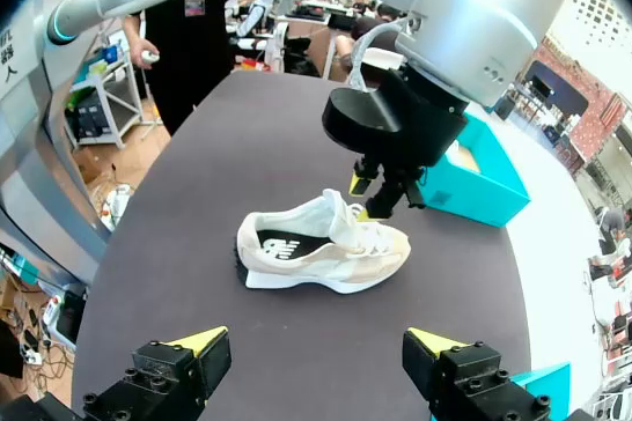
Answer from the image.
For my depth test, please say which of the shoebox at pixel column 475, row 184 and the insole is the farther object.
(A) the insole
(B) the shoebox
(B)
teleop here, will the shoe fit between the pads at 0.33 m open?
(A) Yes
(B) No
(A)
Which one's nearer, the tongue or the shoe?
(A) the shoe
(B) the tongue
(B)
